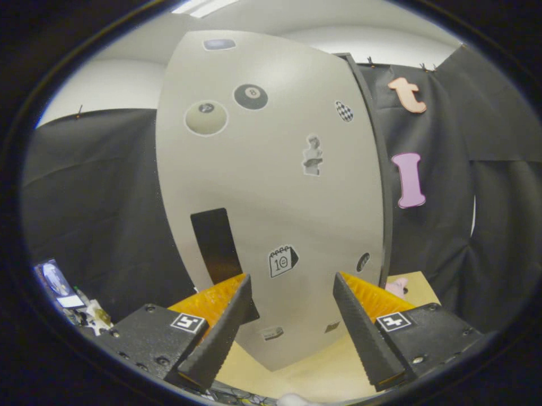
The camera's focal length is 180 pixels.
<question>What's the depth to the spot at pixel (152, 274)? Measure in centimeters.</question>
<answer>Approx. 91.5 cm</answer>
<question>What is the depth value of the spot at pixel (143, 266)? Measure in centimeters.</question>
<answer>Approx. 88.6 cm</answer>
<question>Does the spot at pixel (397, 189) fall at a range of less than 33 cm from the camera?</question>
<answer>No</answer>
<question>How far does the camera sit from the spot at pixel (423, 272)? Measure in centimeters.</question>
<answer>Approx. 68.7 cm</answer>
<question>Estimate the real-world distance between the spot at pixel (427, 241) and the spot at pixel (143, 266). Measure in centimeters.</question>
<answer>Approx. 169.0 cm</answer>
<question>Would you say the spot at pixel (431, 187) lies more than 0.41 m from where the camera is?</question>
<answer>Yes</answer>
